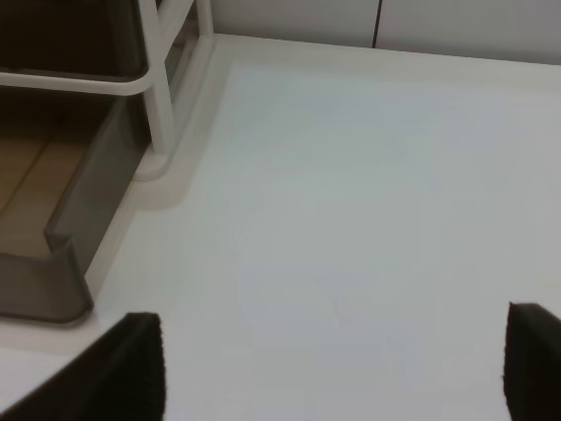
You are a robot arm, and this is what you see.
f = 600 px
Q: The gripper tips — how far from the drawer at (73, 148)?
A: 435 mm
